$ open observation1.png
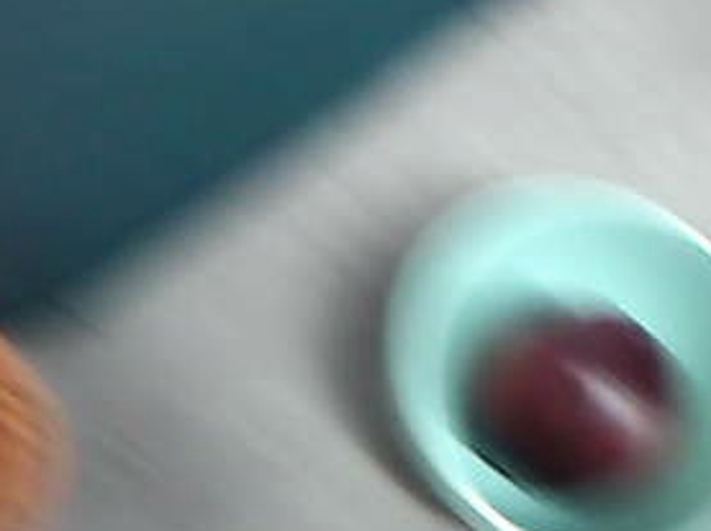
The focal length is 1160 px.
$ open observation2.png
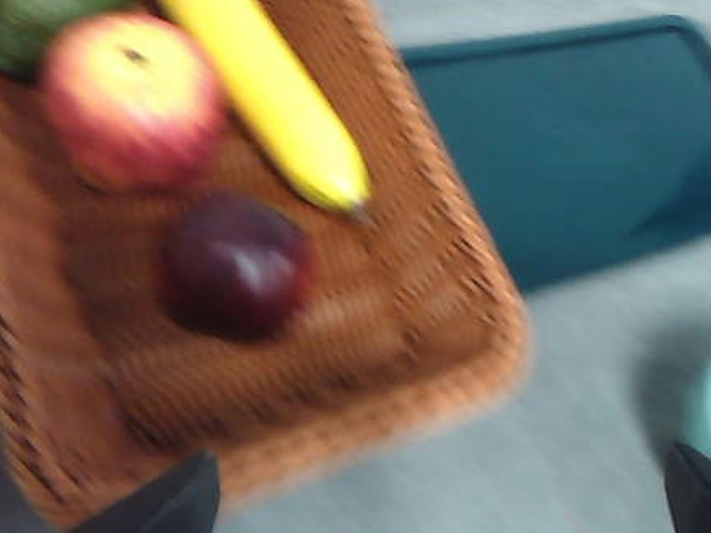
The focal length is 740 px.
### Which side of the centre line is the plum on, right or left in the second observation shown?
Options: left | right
left

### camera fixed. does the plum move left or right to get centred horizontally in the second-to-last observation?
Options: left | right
left

